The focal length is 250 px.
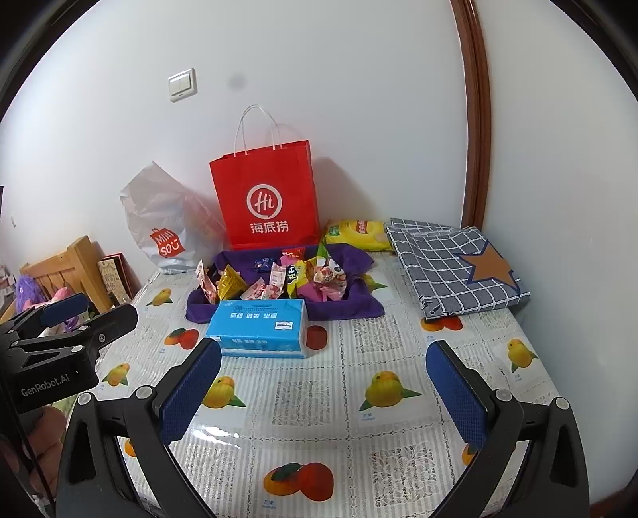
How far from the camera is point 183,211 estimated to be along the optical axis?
0.51m

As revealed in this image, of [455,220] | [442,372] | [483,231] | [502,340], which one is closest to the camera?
[442,372]

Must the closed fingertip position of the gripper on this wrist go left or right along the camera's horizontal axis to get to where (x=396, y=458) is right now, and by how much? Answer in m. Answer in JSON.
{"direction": "right", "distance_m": 0.087}

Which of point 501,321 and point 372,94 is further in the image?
point 372,94

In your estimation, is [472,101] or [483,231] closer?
[472,101]

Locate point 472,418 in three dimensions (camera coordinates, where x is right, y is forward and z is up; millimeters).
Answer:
(52, 63, -52)

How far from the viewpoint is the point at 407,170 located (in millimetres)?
608

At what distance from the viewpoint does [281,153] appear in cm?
46.5

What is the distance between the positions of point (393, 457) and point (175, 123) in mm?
871

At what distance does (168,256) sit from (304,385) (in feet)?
1.63

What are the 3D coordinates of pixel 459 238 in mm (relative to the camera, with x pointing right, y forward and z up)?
(361, 579, 88)

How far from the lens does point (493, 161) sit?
19.53 inches

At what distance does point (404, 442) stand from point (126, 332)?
0.31 meters

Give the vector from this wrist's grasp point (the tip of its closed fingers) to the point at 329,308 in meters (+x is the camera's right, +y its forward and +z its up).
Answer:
(0.009, 0.289, -0.028)

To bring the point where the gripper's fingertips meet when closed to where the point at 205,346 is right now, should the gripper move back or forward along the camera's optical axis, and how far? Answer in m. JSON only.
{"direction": "back", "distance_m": 0.034}

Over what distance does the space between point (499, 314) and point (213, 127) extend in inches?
32.02

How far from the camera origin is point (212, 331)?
1.150 feet

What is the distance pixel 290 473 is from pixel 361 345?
0.737 ft

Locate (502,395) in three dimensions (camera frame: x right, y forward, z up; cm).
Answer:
(6.3, 6.1, -4.4)

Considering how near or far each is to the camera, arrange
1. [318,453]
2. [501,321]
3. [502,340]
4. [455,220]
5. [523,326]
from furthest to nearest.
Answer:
[455,220]
[523,326]
[501,321]
[502,340]
[318,453]

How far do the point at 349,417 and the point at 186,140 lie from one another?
0.75 m

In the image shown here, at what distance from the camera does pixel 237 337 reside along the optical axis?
1.122 ft

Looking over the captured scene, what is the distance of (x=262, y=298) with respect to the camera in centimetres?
45.7

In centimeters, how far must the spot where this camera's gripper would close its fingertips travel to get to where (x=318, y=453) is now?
21.7

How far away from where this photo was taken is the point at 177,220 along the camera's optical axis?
505 mm

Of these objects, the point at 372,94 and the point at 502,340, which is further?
the point at 372,94

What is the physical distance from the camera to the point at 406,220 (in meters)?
0.67
